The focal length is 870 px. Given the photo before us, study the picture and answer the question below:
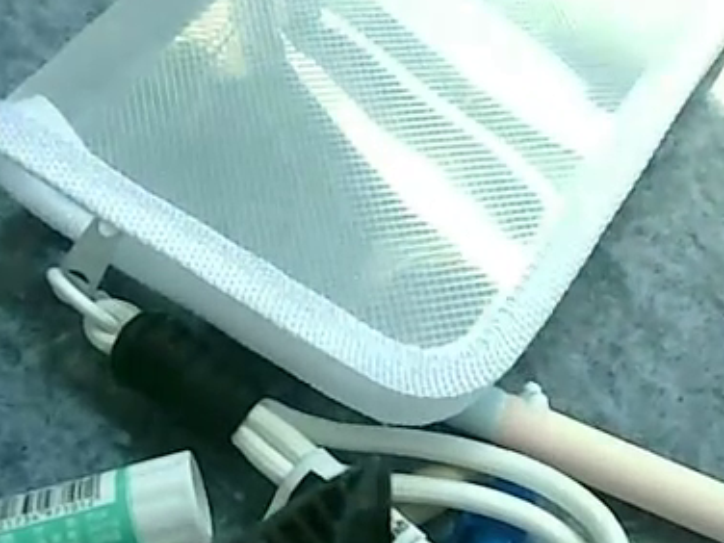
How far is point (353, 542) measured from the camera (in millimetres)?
111

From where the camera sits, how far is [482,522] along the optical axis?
0.18m

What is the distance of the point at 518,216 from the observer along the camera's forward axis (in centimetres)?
21.4

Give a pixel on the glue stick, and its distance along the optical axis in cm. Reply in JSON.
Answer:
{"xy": [8, 538], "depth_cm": 16.4}

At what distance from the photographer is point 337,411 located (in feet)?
0.64

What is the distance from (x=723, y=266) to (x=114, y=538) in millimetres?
154

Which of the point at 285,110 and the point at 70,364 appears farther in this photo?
the point at 285,110

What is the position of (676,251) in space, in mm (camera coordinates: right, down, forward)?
(80, -5, 215)

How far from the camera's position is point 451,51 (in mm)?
239

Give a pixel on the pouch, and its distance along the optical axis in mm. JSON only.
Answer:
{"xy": [393, 112], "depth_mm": 230}

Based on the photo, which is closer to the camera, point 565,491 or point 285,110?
point 565,491

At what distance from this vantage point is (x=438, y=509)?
181 mm

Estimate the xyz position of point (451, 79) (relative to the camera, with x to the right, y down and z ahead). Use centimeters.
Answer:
(2.4, -5.1, 23.5)

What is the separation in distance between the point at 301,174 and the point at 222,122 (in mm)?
25

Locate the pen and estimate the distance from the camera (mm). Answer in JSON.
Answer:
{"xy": [632, 472], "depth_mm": 181}

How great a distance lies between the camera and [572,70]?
0.780ft

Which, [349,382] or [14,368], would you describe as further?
[14,368]

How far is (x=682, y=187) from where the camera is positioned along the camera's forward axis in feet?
0.73

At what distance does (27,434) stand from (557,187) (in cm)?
13.5

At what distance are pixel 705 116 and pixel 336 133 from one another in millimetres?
101
